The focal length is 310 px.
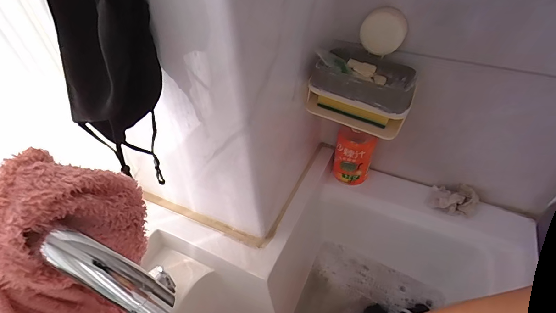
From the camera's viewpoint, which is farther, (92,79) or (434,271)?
(434,271)

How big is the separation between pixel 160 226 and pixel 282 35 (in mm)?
334

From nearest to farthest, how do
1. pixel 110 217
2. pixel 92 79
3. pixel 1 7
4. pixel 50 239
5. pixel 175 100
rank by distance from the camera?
pixel 50 239 < pixel 110 217 < pixel 92 79 < pixel 1 7 < pixel 175 100

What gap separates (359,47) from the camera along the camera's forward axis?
1.398 ft

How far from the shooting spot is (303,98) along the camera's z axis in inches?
17.10

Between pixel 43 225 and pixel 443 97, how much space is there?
460 mm

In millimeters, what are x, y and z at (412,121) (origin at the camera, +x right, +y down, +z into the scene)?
(210, -55, 481)

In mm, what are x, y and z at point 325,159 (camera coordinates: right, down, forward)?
(87, 6, 565)

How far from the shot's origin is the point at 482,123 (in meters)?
0.433

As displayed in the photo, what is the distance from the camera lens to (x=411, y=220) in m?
0.500

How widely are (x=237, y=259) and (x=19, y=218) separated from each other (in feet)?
1.021

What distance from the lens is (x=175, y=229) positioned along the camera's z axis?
1.550 ft

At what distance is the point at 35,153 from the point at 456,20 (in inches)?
16.11

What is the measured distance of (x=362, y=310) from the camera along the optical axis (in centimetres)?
52.9

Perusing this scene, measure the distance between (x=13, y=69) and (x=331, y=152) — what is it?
18.07 inches

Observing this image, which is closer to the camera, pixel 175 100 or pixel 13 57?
pixel 13 57

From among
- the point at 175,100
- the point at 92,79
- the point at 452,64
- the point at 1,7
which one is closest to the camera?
the point at 92,79

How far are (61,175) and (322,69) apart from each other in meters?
0.298

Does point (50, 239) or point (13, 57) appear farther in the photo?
point (13, 57)

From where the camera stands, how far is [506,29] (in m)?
0.337

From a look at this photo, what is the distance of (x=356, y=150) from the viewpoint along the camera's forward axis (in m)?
0.485

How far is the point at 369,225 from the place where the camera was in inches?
21.61

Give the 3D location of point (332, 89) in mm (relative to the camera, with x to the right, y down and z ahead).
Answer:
(67, -83, 382)
